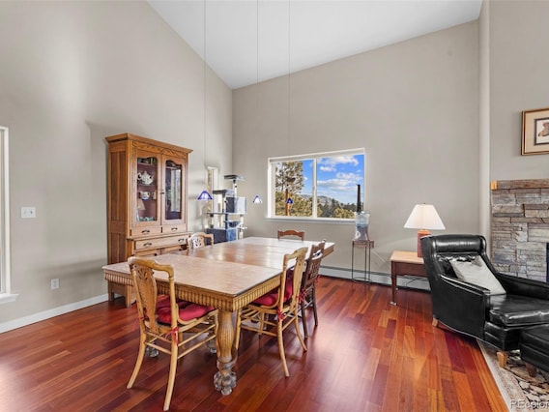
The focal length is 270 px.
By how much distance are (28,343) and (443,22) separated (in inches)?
238

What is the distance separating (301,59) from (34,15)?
141 inches

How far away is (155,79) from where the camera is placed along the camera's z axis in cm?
412

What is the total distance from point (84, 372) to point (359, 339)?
2317mm

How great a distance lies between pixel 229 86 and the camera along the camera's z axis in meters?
5.72

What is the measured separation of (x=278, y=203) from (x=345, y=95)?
7.45 feet

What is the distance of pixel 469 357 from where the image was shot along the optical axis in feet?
7.75

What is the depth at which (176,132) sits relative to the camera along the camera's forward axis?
4481 mm

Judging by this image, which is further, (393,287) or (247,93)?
(247,93)

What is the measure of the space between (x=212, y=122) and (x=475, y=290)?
4743 mm

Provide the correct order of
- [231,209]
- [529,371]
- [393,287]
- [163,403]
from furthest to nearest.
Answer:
[231,209] → [393,287] → [529,371] → [163,403]

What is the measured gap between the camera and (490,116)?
127 inches

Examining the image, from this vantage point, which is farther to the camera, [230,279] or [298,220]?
[298,220]

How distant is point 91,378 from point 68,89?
305 centimetres

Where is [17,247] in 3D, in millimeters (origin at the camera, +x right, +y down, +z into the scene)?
(-2643, 421, 2678)

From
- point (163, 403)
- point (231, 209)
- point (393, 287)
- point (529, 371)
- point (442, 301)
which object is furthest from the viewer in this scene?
point (231, 209)

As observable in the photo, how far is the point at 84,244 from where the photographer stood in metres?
3.26

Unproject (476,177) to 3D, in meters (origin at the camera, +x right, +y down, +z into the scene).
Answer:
(2.72, -0.39, 3.78)

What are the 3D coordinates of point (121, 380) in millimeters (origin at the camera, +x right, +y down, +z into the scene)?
(-1107, 1257, 1910)

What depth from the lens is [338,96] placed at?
4657mm

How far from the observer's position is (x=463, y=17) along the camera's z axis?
3.71 meters

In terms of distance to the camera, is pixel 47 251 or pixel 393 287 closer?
pixel 47 251

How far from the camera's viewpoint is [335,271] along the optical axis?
4.74 meters
